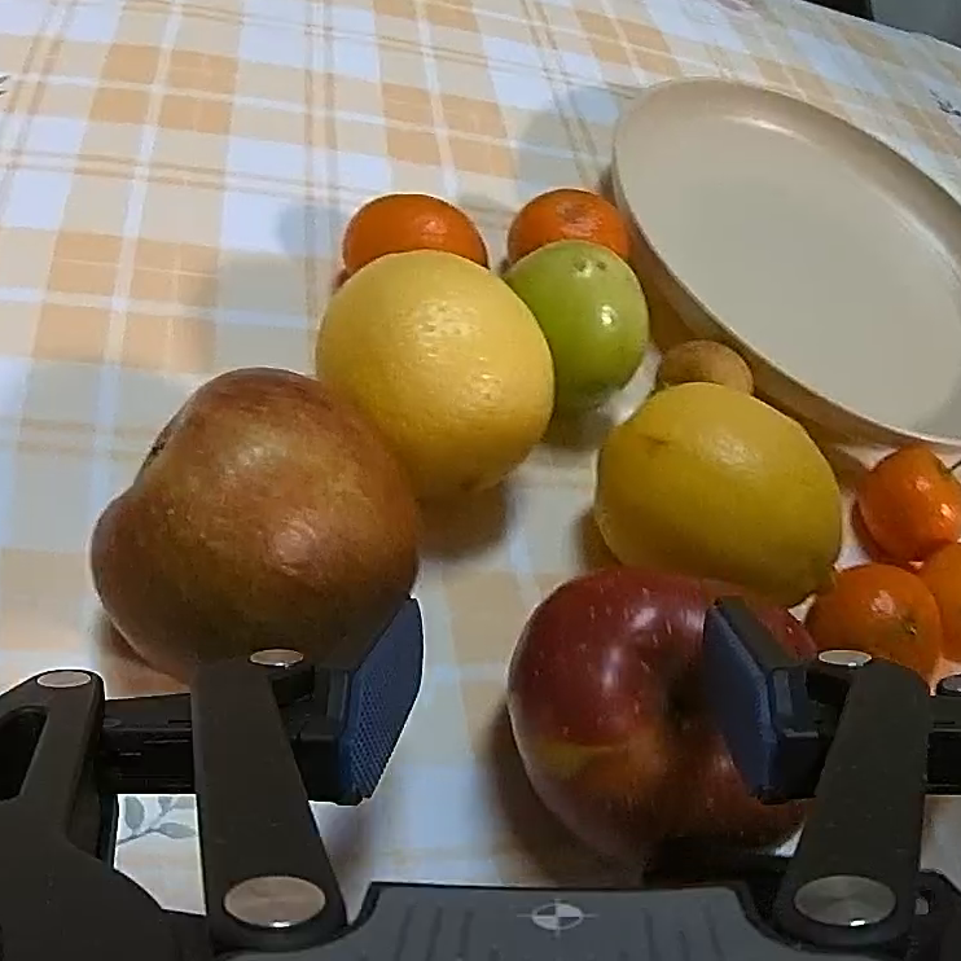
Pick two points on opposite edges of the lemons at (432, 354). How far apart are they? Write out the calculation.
True size ≈ 5.7 cm
Edges: (360, 271), (523, 459)
Size in pixels = √((523 - 360)² + (459 - 271)²) = 249 px
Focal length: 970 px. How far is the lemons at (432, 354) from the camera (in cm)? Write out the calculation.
Distance = focal length · true size / size in pixels = 970 · 5.7 / 249 = 22.2 cm
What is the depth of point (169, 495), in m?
0.154
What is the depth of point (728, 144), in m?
0.386
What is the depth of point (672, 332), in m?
0.311
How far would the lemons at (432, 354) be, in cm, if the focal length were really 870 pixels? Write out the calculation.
Distance = focal length · true size / size in pixels = 870 · 5.7 / 249 = 19.9 cm
